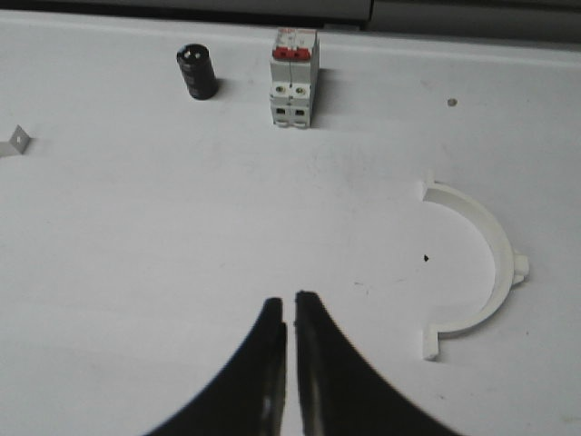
Operator: Between point (88, 360) and point (323, 215), what's closest to the camera?
Robot: It's point (88, 360).
Operator: Between point (334, 100) and point (455, 324), what's closest to the camera?
Robot: It's point (455, 324).
Operator: Between point (147, 94) and point (497, 294), what's closest to the camera?
Robot: It's point (497, 294).
Operator: need distance point (88, 360) to point (323, 215)
Use cm. Round it.
Robot: approx 21 cm
Operator: Let me know the depth of point (283, 149). Use cm. Round it.
Robot: About 41 cm from the camera.
Operator: Distance of point (497, 294) relative to point (147, 94) (cm)? Round it.
Robot: I get 36 cm.
Operator: Estimate how far point (334, 100) lies from point (283, 149) in the physical scene. Use cm. Round it.
Robot: My estimate is 8 cm.
